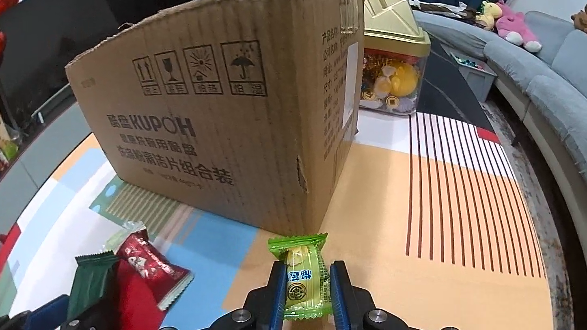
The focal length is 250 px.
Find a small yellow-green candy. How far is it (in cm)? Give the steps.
Location: (302, 258)
Endpoints: (297, 236), (304, 319)
Size in pixels = √((304 − 297)² + (319 − 236)²) = 83 px
Real size ≈ 4.1 cm
Depth = focal length × real size ÷ size in pixels = 250 × 4.1 ÷ 83 = 12.3 cm
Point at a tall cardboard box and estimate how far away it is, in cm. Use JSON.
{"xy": [223, 104], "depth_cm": 10.1}
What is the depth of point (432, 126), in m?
0.271
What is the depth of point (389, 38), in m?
0.214
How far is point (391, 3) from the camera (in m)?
0.211
